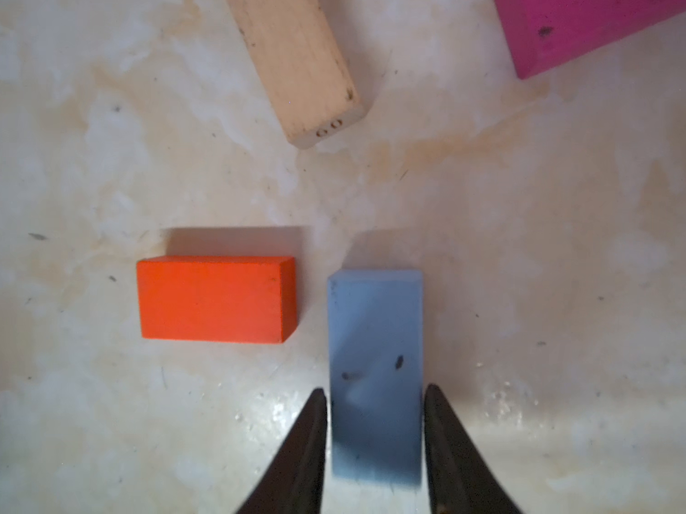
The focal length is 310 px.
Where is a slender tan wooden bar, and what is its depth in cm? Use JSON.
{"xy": [294, 53], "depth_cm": 8.9}
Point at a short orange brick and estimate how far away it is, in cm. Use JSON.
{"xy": [216, 298], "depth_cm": 10.0}
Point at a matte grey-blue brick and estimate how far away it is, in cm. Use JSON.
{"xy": [375, 326], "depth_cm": 9.0}
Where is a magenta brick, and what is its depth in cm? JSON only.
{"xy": [591, 15], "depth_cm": 7.9}
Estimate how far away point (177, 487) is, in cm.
12.2
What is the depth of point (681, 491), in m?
0.10
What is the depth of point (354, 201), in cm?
10.5
